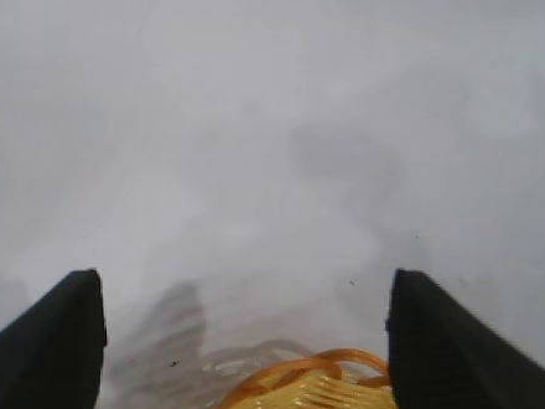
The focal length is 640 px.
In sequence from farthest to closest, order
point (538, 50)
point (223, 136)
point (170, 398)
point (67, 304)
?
point (538, 50) > point (223, 136) > point (170, 398) > point (67, 304)

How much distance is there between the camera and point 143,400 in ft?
0.746

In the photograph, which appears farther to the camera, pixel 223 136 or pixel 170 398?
pixel 223 136

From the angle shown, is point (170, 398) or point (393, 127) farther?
point (393, 127)

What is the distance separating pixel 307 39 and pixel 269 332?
0.439 feet

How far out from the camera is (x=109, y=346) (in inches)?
8.93

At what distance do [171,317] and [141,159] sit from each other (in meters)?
0.062

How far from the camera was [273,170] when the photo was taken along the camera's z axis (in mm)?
270

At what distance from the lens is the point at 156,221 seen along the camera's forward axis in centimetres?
24.4

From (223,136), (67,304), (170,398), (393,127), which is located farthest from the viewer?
(393,127)

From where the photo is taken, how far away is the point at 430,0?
328mm

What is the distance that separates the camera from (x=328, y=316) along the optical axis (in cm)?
26.3

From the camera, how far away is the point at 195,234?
0.817ft

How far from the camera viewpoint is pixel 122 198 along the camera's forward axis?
0.241 metres

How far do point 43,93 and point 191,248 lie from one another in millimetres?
81

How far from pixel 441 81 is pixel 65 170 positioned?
0.614ft

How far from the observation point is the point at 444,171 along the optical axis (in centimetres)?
30.5

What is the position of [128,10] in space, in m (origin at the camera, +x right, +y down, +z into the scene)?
(-0.060, -0.080, 0.261)

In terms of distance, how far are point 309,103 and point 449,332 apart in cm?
19.8

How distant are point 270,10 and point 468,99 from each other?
11.0 centimetres

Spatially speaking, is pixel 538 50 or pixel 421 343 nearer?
pixel 421 343

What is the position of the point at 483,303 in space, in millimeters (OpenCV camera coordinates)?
(93, 43, 292)

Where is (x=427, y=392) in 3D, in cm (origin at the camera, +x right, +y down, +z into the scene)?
(2.5, 3.0, 10.6)
